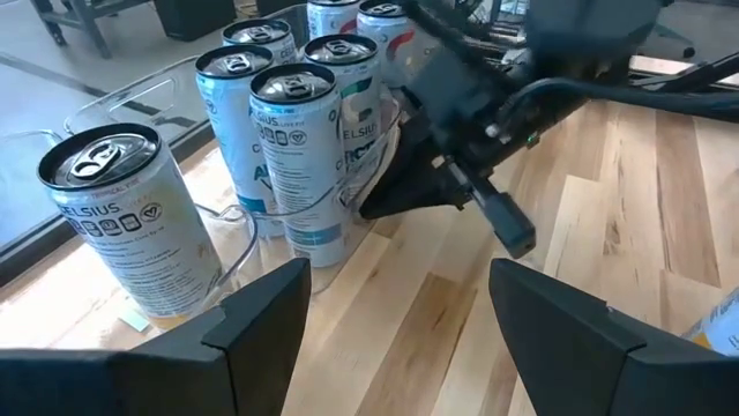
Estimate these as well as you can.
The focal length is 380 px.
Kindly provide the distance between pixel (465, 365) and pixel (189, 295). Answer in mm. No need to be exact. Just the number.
192
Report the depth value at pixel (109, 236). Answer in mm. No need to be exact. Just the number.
187
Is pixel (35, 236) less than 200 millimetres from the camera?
No.
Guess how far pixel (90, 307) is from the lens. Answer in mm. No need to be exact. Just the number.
299
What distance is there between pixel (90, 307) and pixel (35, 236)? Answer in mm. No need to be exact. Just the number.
111
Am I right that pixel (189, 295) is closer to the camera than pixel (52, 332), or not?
Yes.
